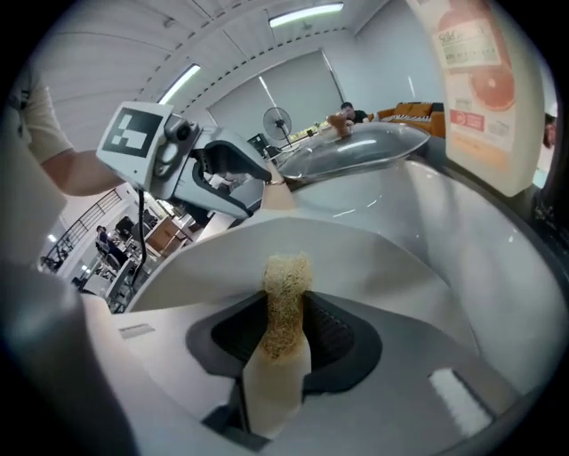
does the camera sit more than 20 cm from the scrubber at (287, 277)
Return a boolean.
false
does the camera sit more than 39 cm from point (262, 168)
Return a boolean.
false
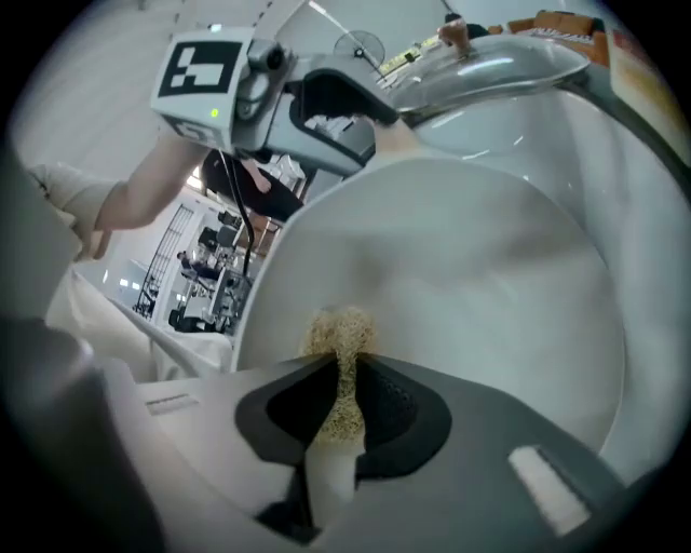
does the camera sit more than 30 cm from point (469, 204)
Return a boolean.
false
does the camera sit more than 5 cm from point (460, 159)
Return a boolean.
true
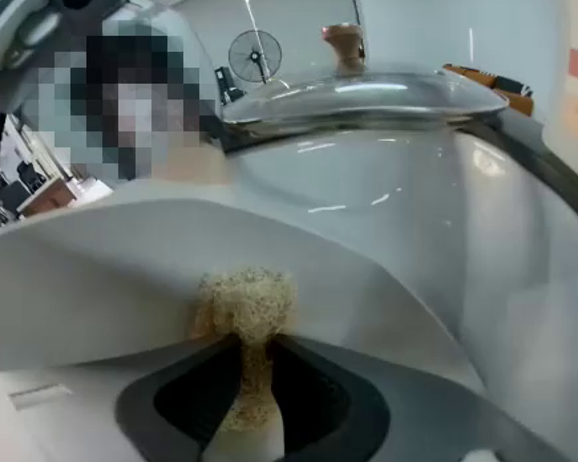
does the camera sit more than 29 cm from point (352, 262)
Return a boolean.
false
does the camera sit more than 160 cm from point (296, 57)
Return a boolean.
true
